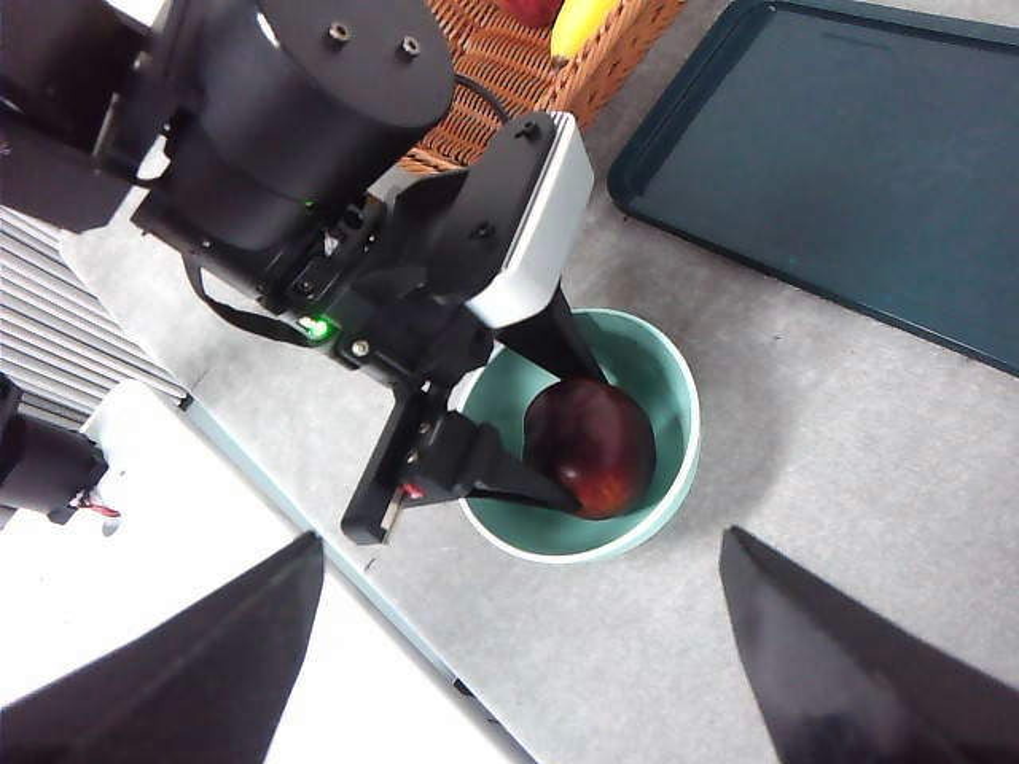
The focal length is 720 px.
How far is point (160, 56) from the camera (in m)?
0.176
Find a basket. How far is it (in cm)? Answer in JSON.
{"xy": [503, 54], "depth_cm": 50.3}
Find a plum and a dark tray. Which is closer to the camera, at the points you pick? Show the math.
Plum: pixel (589, 438), depth: about 29.1 cm
Dark tray: pixel (830, 144), depth: about 37.3 cm
Comparison: 29.1 < 37.3
Closer to the camera: plum
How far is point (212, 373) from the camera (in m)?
0.523
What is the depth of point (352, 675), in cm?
38.3
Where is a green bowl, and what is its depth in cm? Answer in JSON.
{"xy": [642, 362], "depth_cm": 33.7}
